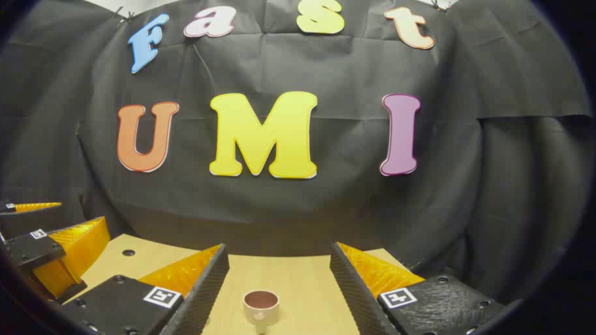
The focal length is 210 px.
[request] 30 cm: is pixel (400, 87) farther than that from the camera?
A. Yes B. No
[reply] A
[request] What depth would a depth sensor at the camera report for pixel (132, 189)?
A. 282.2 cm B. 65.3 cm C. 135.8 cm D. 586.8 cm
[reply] B
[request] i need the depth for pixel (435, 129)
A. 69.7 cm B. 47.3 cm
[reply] A
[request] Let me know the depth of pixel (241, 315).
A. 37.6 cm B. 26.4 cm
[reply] A
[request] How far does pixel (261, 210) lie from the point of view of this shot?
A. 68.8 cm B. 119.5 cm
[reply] A
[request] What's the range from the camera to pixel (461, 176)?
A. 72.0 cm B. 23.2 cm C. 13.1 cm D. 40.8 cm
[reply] A
